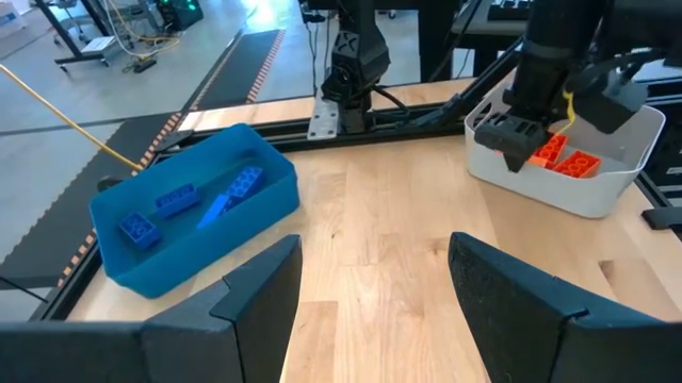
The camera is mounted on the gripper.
Which side border of the image, right or left, has more space between it and the blue plastic tray at (x=150, y=270)?
1) right
2) left
=> 1
Want the blue plastic tray at (x=150, y=270) closer to the image centre? Push it from which side, left or right?
1) left
2) right
=> 1
